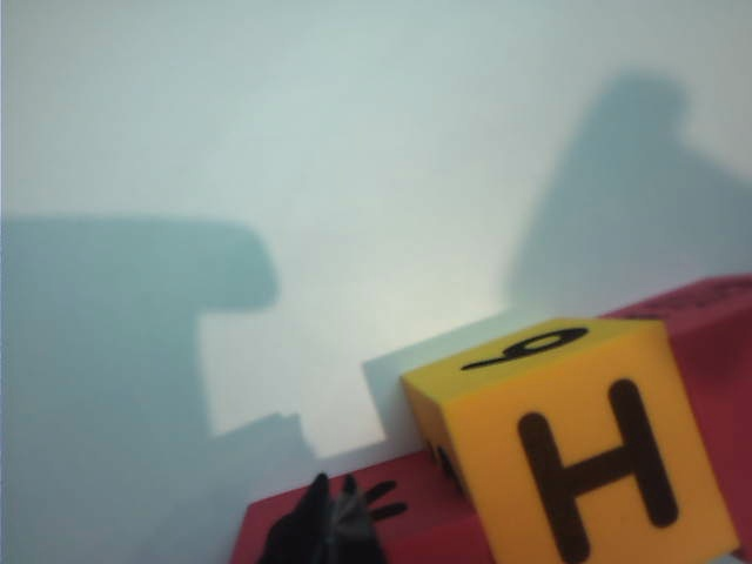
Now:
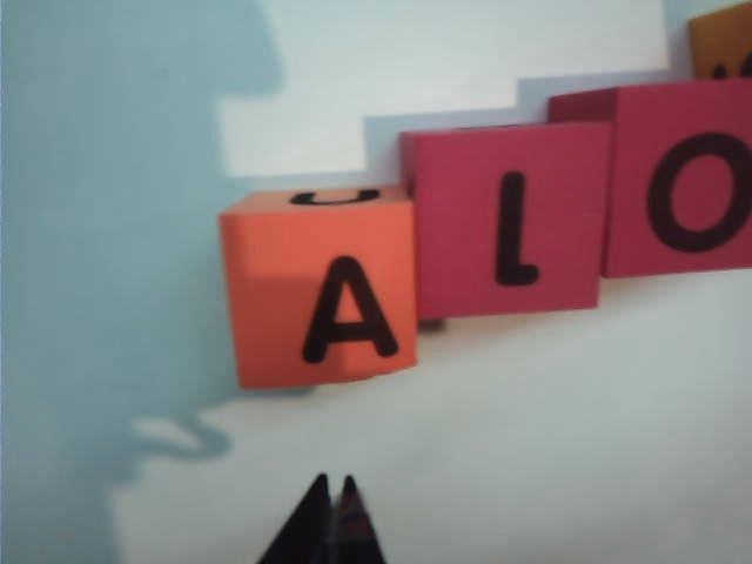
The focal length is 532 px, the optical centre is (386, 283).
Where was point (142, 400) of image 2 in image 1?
out of view
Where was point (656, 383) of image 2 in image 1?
out of view
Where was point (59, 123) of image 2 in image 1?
out of view
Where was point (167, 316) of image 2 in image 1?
out of view
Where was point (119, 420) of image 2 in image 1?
out of view
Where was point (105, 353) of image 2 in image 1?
out of view
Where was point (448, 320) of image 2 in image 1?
out of view
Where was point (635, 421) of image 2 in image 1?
out of view
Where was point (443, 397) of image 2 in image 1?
out of view
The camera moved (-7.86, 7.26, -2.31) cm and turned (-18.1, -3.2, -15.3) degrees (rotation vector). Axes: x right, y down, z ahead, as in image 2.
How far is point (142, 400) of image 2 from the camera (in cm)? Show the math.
Match in image 1: out of view, so can't triangulate
Depth by eye ≈ 20.5 cm
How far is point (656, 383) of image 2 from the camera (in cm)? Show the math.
Match in image 1: out of view, so can't triangulate
Depth by eye ≈ 21.3 cm
